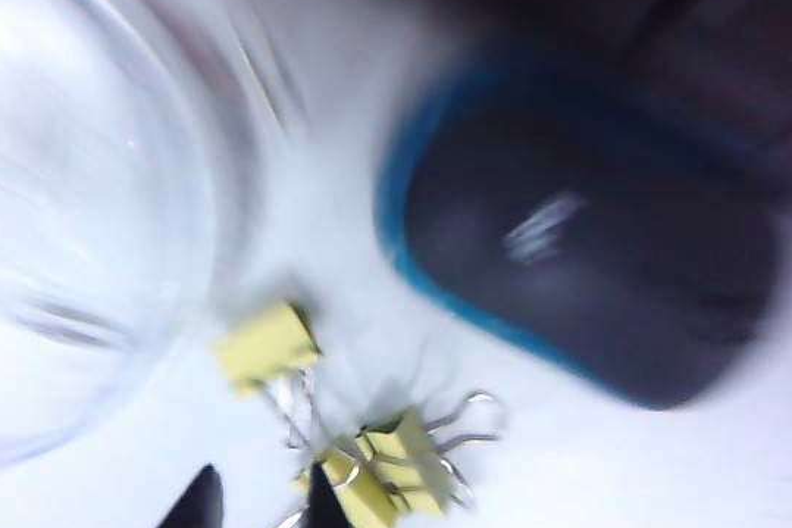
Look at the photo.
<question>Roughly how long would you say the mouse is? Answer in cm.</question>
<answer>The longest side of the mouse is approximately 7.8 cm.</answer>
